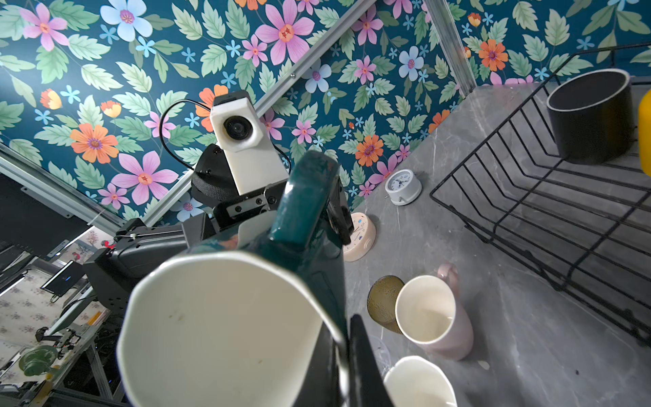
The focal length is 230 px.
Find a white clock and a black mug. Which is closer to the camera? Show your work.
White clock: at (403, 187), depth ≈ 56.1 cm
Black mug: at (591, 103), depth ≈ 30.3 cm
Comparison: 30.3 < 56.1
Closer to the camera: black mug
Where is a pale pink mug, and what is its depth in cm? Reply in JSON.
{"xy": [432, 294], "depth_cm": 32.6}
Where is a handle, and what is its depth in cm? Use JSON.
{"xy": [446, 273], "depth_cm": 31.6}
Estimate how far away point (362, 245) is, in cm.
56.1
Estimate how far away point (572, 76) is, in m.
0.512
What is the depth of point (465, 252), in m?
0.412
